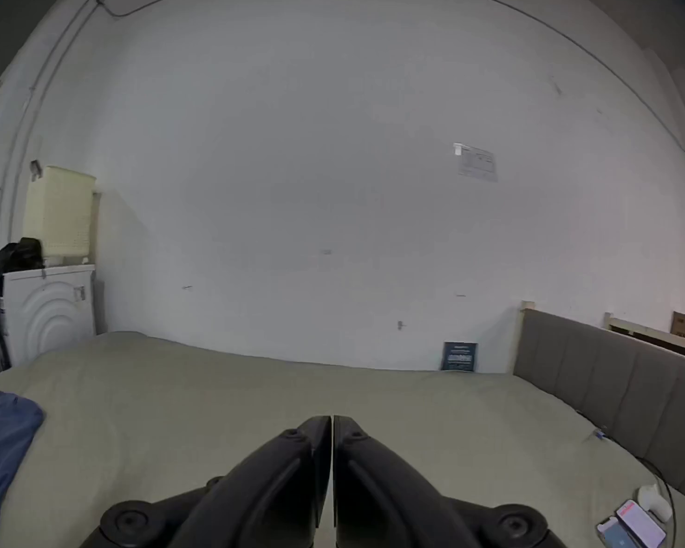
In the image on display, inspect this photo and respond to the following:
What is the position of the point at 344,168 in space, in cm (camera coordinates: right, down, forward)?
(1.1, -45.3, 108.0)

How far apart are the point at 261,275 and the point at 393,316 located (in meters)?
0.585

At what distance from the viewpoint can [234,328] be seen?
1.083 metres

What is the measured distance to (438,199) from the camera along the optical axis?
43.04 inches

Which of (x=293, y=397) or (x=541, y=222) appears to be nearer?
(x=293, y=397)

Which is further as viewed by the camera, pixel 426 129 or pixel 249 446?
pixel 426 129

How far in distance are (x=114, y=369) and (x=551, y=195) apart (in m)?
2.108

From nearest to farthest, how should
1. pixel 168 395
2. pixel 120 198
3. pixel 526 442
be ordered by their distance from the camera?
pixel 526 442 < pixel 168 395 < pixel 120 198

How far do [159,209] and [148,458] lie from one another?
112.2cm

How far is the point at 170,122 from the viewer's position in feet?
3.431

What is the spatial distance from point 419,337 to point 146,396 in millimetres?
1051

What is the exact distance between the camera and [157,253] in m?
1.068

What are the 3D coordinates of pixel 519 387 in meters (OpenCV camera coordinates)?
(0.719, 0.432, 0.840)

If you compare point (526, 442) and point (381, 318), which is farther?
point (381, 318)

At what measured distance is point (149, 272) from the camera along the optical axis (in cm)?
107.0

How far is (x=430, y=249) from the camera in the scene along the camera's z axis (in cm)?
109.7

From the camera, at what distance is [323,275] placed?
108.7 centimetres

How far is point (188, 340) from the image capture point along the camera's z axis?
1080 millimetres

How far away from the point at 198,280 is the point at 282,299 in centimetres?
40.5

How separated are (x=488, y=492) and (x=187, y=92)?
1.919 metres

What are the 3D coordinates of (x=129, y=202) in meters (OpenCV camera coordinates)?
(-1.101, -0.411, 1.057)

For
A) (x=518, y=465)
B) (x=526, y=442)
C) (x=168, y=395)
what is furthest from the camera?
(x=168, y=395)

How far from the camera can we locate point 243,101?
105.5 cm
